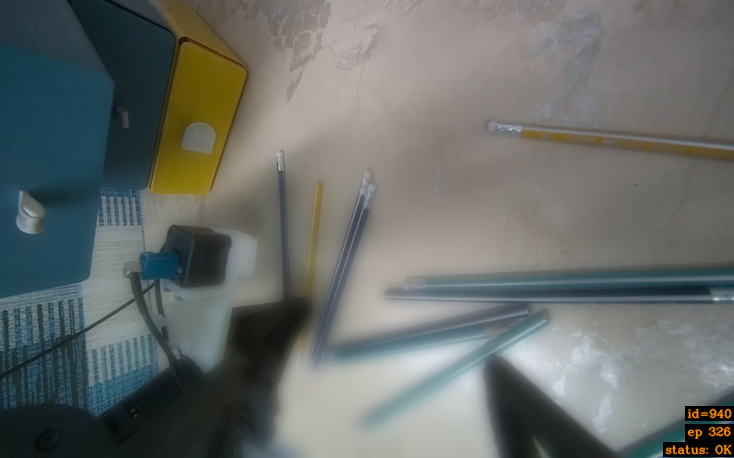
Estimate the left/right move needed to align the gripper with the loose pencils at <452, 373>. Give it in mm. right by 64
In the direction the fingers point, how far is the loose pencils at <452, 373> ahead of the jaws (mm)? 60
